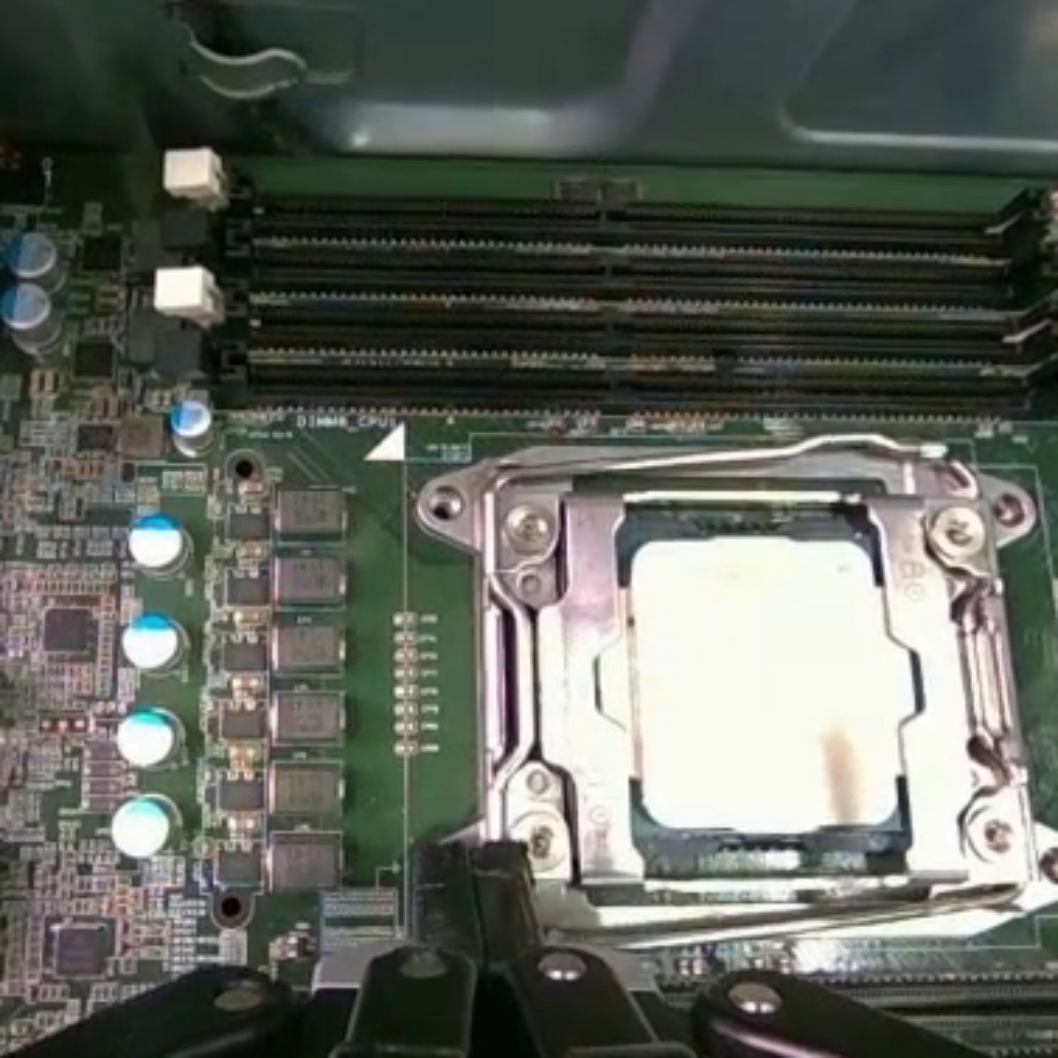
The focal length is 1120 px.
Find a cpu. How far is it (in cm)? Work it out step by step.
Location: (770, 683)
Edges: (773, 537), (773, 832)
Size in the image = 832 − 537 = 295 px
True size ≈ 4.4 cm
Depth = focal length × true size ÷ size in the image = 1120 × 4.4 ÷ 295 = 16.7 cm
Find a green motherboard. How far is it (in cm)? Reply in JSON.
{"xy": [349, 700], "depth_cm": 17.3}
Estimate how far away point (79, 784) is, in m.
0.17
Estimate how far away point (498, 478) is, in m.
0.18
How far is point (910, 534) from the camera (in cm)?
17.8
